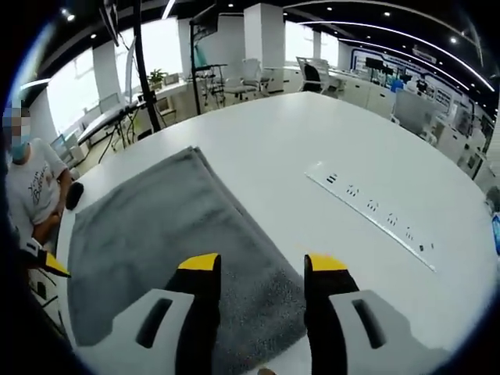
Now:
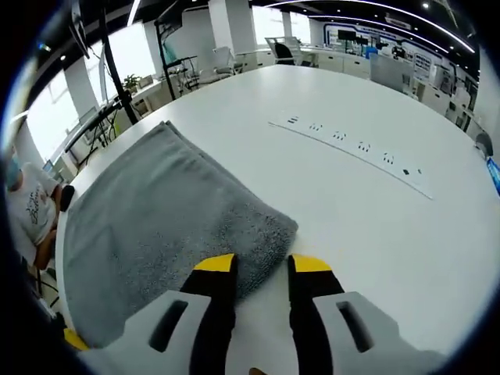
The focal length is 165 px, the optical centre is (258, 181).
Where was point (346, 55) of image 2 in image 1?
[372, 86]
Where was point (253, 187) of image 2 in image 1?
[290, 258]
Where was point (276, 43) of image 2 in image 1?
[306, 64]
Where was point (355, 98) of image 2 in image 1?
[387, 152]
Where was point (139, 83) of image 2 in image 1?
[165, 79]
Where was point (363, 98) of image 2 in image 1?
[393, 151]
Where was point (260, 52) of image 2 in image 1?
[288, 70]
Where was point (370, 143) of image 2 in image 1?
[397, 214]
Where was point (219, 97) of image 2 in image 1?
[251, 124]
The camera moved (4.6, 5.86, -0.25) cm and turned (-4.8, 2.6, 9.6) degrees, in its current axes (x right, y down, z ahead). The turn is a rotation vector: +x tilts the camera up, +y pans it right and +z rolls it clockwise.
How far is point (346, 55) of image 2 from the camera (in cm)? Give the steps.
Same point in image 1: (372, 86)
Lens distortion: too large to triangulate
Depth ≈ 155.1 cm
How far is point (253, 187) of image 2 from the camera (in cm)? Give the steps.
Same point in image 1: (290, 258)
Lens distortion: too large to triangulate
Depth ≈ 17.9 cm
